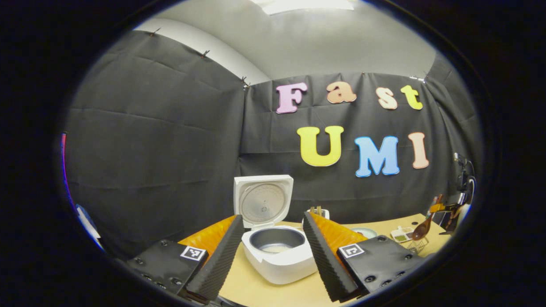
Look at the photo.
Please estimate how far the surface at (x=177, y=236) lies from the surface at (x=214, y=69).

1.561 m.

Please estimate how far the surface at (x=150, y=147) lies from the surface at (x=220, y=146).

0.581 m.

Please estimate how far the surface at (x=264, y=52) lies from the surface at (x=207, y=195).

3.448 m.

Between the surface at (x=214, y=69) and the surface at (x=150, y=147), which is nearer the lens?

The surface at (x=150, y=147).

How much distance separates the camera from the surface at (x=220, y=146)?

1.084 m.

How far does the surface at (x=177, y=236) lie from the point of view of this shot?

0.618 m.

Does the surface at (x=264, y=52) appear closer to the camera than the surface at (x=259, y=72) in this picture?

Yes.

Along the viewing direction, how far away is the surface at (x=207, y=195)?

0.918 m.

